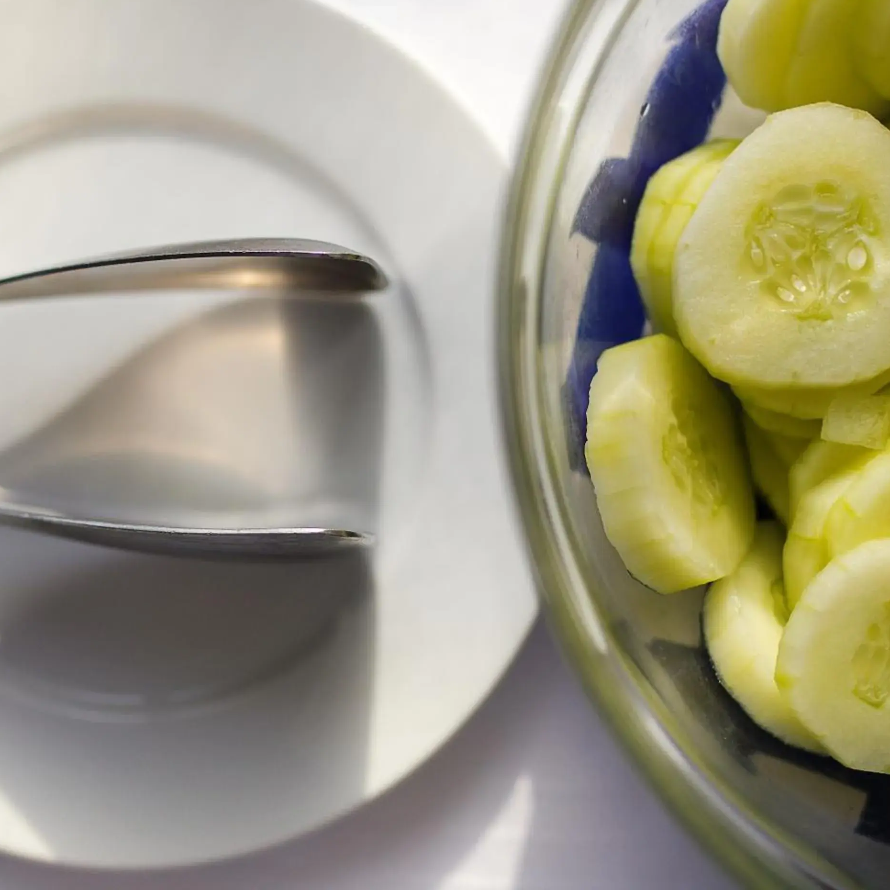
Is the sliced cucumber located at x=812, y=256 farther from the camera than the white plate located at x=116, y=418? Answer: No.
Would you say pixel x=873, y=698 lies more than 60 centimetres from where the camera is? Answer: No.
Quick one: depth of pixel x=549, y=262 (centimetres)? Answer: 24.8 centimetres.
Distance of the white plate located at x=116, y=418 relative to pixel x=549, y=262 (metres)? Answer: 0.091 metres.
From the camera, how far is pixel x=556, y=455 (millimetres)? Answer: 244 millimetres.
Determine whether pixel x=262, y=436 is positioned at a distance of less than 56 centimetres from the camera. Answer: Yes.
